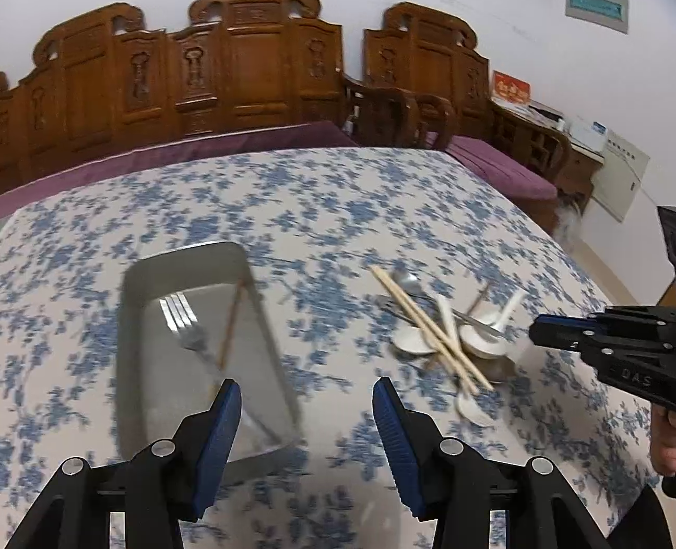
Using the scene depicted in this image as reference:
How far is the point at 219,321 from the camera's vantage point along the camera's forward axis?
288 millimetres

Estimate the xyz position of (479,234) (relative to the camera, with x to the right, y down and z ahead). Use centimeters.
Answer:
(22.5, -6.6, 47.2)

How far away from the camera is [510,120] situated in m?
1.28

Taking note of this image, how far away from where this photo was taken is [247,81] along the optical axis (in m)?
1.06

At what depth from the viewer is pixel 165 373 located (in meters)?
0.24

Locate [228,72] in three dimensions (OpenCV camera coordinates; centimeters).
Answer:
(-40.0, -80.4, 102.1)

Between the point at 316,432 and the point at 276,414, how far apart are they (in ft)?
0.11

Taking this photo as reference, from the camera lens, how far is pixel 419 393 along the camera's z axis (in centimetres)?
25.6

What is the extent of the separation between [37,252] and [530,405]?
2.280ft

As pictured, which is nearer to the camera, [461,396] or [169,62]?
[461,396]

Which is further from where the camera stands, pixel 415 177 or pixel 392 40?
pixel 392 40

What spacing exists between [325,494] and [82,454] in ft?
0.65

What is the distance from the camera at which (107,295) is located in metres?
0.30

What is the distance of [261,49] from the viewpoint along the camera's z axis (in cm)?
102.0

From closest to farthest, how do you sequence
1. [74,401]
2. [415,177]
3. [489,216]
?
[74,401] < [489,216] < [415,177]

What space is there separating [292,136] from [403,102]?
458 mm

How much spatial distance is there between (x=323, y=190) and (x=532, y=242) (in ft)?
1.22

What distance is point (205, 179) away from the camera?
52.4 cm

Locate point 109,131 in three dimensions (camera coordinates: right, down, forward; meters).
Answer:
(-0.871, -0.598, 0.938)

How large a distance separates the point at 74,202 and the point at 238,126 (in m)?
0.81

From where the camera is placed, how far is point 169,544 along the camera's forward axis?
0.04 m

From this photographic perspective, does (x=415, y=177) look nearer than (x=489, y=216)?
No

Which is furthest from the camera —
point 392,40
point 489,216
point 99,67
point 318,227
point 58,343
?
point 392,40
